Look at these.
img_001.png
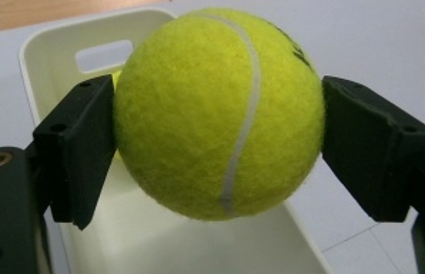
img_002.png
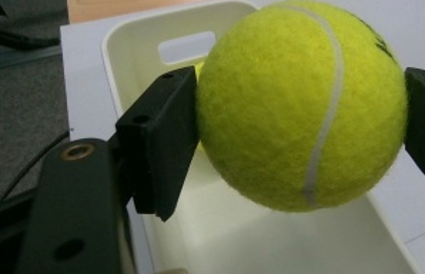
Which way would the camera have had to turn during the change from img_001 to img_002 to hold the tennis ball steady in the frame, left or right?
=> Right
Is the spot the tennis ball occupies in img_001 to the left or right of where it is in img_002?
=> Left
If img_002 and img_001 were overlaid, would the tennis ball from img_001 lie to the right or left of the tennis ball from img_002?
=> Left
